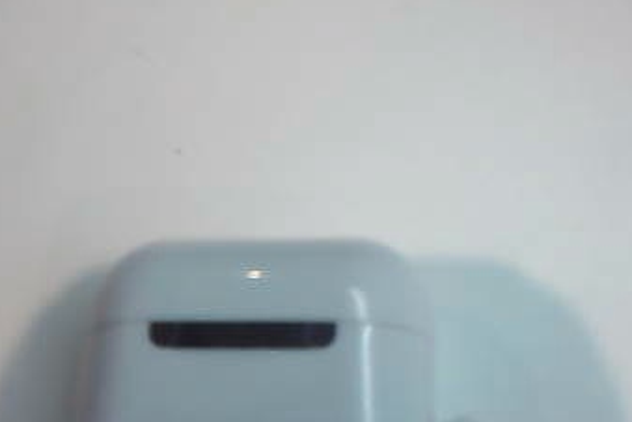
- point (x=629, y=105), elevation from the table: 0.0 cm
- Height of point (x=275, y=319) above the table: 2.1 cm
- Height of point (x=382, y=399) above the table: 2.2 cm
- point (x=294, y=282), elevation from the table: 2.1 cm
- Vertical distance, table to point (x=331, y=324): 2.2 cm
